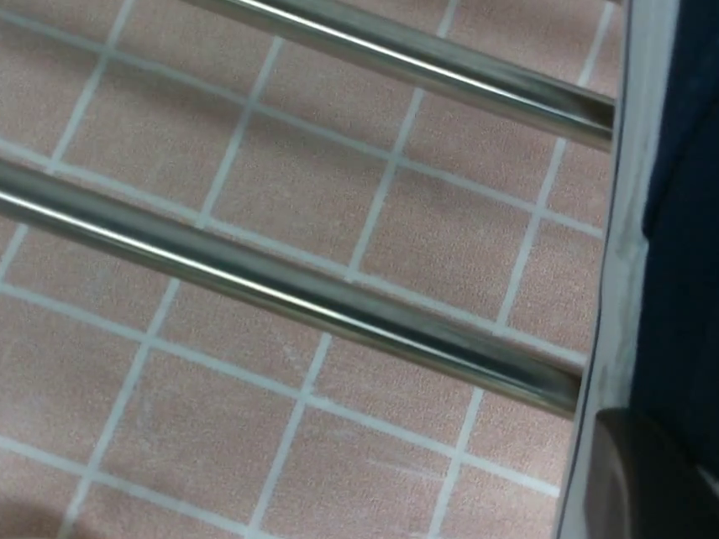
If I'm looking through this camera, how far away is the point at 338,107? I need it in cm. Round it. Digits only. 25
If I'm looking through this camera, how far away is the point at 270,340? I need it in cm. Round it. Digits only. 23
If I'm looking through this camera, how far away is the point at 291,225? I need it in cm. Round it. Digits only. 24
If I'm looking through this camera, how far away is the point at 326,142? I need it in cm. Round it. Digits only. 25
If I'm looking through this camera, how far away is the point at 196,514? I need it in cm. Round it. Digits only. 21
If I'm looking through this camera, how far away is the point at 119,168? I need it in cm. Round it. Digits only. 24
